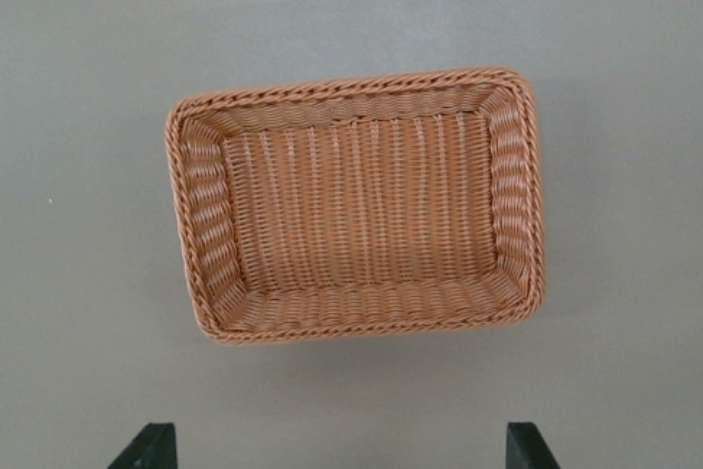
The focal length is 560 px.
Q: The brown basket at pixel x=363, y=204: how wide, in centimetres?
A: 24
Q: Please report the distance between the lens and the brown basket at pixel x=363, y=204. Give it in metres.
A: 0.58
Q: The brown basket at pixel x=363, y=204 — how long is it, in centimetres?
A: 34
